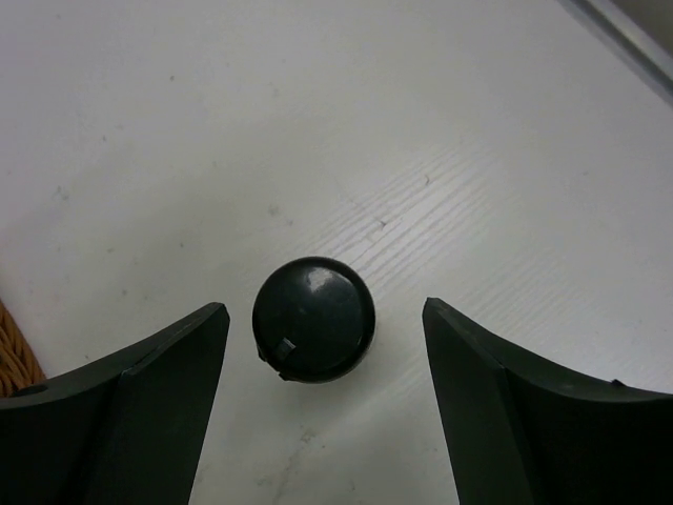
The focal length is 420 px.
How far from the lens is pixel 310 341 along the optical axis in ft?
0.430

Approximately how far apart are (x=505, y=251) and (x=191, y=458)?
0.193 meters

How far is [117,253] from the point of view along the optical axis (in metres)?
0.258

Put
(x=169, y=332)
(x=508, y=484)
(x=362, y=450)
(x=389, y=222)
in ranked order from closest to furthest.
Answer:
(x=508, y=484) < (x=169, y=332) < (x=362, y=450) < (x=389, y=222)

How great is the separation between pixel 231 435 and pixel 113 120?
0.718 feet

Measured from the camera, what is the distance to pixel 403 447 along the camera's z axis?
0.220 metres

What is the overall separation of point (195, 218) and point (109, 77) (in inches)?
4.96

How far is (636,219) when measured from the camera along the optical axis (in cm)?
23.3

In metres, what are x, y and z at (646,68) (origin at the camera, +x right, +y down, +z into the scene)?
(0.189, -0.115, 0.251)

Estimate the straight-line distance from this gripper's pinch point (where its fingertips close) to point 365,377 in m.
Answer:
0.095

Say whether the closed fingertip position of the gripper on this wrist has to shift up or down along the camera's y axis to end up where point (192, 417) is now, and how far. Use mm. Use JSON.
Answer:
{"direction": "down", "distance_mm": 25}

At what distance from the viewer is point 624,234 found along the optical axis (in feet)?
0.761

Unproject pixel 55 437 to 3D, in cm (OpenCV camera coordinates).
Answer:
(-4.2, 2.7, 6.0)

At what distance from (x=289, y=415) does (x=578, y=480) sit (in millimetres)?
190

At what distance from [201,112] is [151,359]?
0.221 meters

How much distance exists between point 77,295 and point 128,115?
0.405 ft

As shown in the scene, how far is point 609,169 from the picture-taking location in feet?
0.788

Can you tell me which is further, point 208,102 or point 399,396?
point 208,102

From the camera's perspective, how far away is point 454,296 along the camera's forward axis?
23.4 centimetres

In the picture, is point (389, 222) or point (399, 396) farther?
point (389, 222)

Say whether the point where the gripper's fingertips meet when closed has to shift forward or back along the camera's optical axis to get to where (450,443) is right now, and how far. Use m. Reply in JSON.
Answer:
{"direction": "back", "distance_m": 0.033}

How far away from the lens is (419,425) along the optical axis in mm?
221

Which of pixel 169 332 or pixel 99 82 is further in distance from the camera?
pixel 99 82

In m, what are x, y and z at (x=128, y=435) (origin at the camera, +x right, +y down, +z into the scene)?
(-0.041, 0.035, 0.080)

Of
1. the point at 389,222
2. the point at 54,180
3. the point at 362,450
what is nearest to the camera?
the point at 362,450

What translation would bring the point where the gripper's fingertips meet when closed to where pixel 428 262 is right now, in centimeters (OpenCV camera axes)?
(5.7, -1.6, 9.0)

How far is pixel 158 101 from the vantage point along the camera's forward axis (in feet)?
0.911
